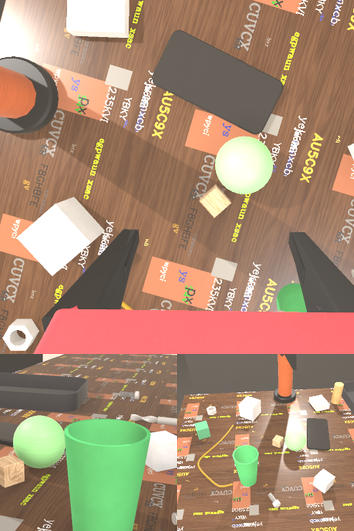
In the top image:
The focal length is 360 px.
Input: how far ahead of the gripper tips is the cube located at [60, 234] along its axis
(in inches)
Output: 7 in from the fingertips.
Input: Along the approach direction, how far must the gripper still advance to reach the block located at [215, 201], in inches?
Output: Estimated 9 in.
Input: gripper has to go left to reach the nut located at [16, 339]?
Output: Yep.
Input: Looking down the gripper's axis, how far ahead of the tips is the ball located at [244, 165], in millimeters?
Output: The ball located at [244, 165] is 207 mm ahead.
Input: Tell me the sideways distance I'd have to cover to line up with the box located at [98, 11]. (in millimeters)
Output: 132 mm to the left, roughly.
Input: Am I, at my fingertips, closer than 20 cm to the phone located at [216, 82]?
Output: Nope.
